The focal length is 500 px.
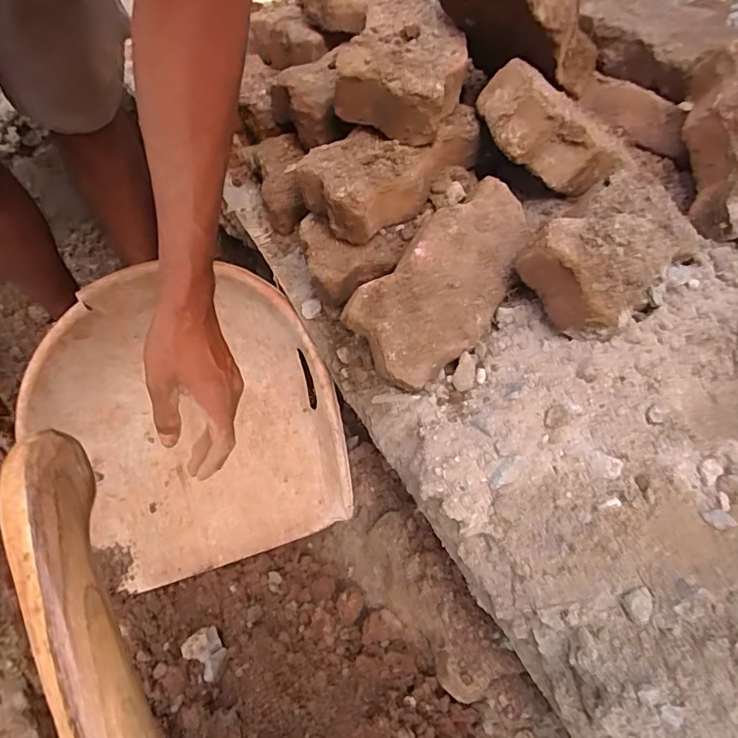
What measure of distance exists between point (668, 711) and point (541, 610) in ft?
0.331

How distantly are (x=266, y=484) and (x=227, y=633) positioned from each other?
0.613ft

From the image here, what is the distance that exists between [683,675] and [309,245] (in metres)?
0.507

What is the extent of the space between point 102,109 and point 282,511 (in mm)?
513

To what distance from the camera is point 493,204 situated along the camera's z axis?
0.502 metres

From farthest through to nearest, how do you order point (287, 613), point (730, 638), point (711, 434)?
point (287, 613)
point (711, 434)
point (730, 638)

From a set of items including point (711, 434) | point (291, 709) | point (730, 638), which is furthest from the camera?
point (291, 709)

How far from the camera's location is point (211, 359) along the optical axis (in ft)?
1.378

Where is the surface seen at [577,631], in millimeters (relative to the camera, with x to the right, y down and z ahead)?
(167, 210, 403)

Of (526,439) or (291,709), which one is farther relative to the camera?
(291,709)

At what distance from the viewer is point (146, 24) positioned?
0.345m

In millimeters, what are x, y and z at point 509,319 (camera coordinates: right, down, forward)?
(144, -50, 514)

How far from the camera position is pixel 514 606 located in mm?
441

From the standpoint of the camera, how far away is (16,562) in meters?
0.219

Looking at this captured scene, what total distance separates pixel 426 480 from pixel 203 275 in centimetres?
26.9

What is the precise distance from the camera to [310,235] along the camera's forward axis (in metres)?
0.570

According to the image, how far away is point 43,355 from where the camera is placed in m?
0.657

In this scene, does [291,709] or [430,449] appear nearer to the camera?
[430,449]

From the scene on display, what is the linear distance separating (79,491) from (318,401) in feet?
1.367

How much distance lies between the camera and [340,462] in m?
0.640

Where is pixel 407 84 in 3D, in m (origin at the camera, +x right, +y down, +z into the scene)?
(0.037, -0.274, 0.484)

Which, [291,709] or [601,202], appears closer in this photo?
[601,202]

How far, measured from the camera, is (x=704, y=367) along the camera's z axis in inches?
18.23
